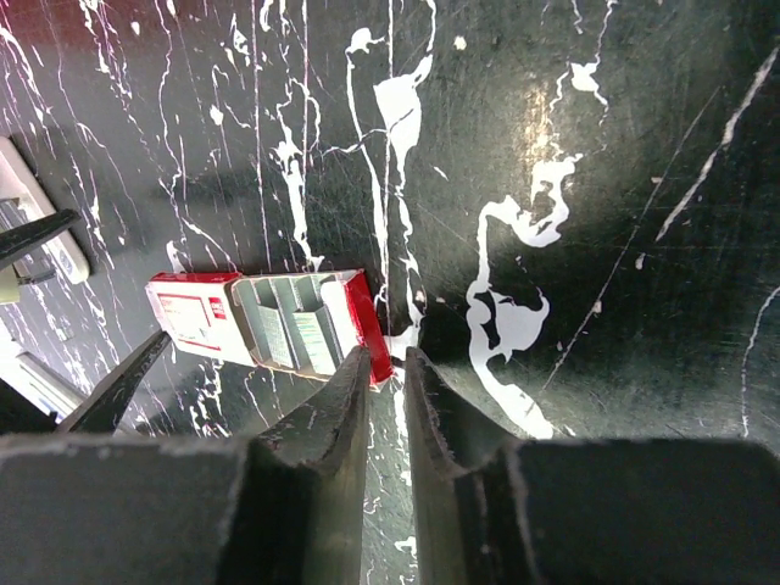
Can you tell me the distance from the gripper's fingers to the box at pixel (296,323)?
Approximately 4.5 centimeters.
